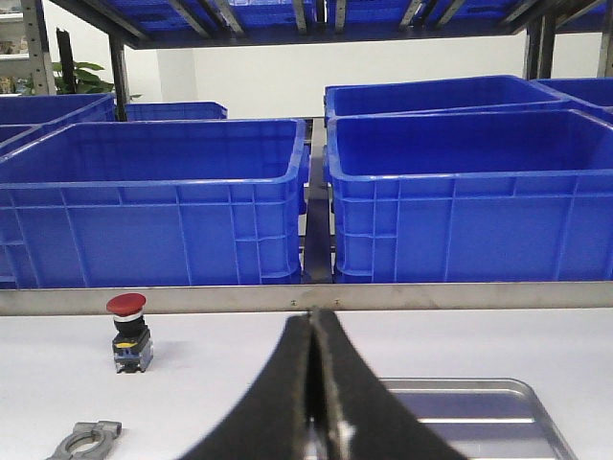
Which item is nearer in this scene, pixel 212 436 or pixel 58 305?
pixel 212 436

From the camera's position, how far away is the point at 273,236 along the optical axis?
0.58 meters

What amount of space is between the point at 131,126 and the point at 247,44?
5.386 feet

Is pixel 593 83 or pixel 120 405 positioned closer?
pixel 120 405

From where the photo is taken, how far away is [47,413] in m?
0.44

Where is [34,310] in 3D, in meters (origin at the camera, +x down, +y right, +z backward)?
(0.122, -0.357, -0.631)

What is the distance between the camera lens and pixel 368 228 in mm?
575

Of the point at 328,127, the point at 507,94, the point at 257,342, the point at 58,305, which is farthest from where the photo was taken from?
the point at 507,94

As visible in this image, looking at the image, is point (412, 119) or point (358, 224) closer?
point (358, 224)

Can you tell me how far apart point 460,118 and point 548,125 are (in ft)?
0.48

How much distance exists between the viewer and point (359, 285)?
1.962ft

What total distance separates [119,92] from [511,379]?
7.304 ft

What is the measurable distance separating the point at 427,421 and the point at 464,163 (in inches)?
21.26

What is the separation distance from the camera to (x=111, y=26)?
2110mm

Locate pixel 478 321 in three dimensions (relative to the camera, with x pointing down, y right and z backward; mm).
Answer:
(123, 209, -568)

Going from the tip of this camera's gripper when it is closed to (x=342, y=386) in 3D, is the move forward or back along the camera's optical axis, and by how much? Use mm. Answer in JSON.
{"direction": "back", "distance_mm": 37}

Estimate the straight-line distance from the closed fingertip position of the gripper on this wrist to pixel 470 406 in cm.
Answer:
36.4

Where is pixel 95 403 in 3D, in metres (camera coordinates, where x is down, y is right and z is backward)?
(0.174, -0.196, -0.449)

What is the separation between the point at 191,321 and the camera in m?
0.59

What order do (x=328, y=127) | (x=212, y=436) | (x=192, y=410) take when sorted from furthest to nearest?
(x=328, y=127) → (x=192, y=410) → (x=212, y=436)

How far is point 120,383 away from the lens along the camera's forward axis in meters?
0.48

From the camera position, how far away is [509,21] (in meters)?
2.22

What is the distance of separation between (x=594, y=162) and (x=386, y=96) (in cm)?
49.0

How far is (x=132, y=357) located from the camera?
1.596 ft

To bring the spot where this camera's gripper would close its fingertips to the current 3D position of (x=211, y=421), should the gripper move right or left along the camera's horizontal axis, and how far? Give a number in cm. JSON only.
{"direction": "left", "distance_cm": 8.5}

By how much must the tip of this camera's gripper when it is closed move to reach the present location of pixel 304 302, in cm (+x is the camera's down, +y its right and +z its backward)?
(7.6, -0.2, -49.3)

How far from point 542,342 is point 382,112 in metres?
0.70
